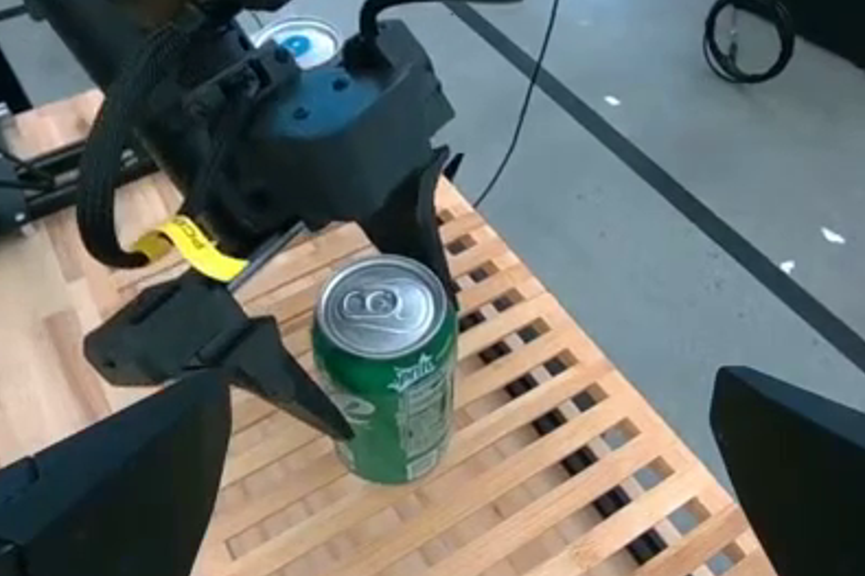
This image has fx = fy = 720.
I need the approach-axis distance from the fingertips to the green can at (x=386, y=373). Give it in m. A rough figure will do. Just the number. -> 0.16
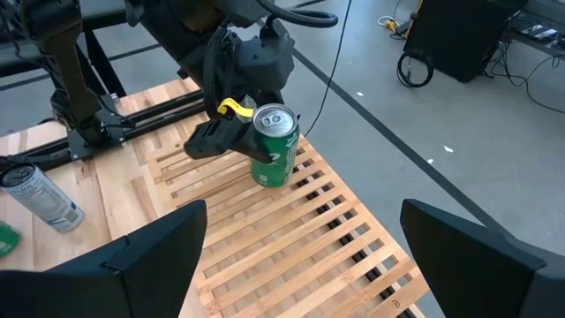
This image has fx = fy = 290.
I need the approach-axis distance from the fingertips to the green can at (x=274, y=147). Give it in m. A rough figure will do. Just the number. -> 0.24
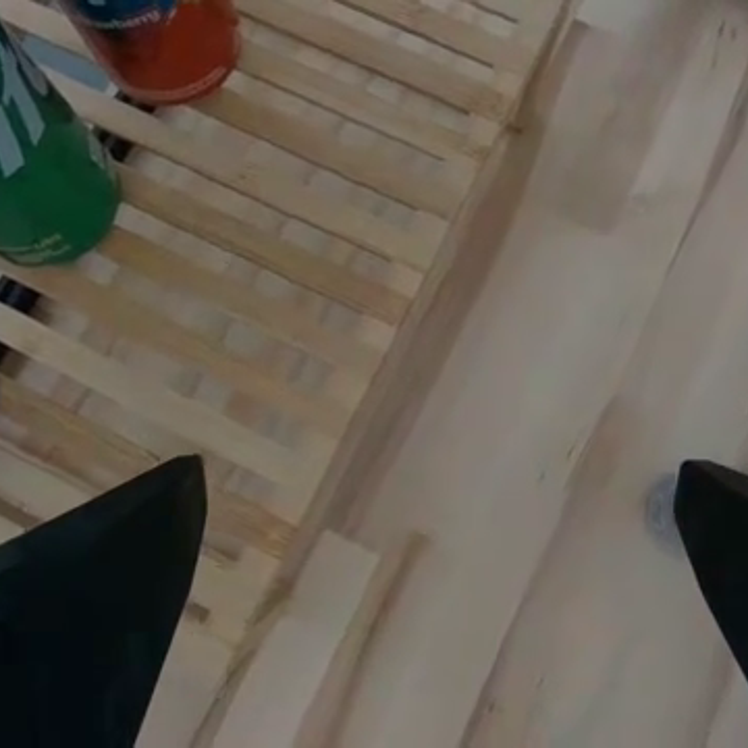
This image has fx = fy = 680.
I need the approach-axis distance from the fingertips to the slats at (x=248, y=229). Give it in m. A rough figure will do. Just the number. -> 0.21
